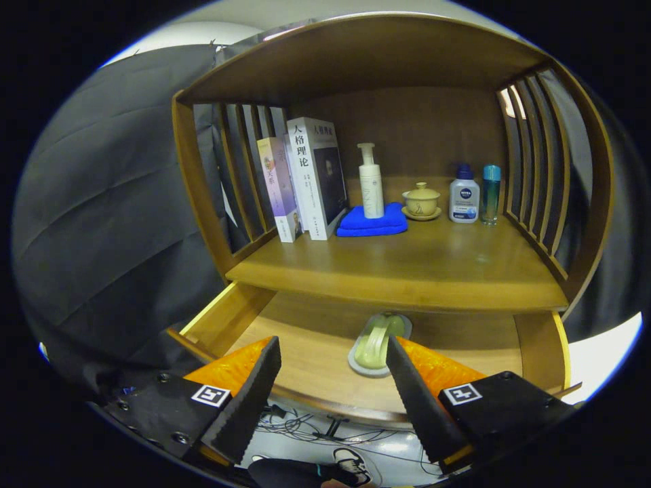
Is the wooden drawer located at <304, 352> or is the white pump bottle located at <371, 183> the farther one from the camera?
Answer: white pump bottle
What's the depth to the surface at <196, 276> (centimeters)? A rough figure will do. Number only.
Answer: 82
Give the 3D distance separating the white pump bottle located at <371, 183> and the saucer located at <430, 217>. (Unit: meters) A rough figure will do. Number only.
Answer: 0.14
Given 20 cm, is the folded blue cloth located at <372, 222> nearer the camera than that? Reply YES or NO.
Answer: NO
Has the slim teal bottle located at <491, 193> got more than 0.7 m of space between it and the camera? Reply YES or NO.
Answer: NO
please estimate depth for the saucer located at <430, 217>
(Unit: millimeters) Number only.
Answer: 414
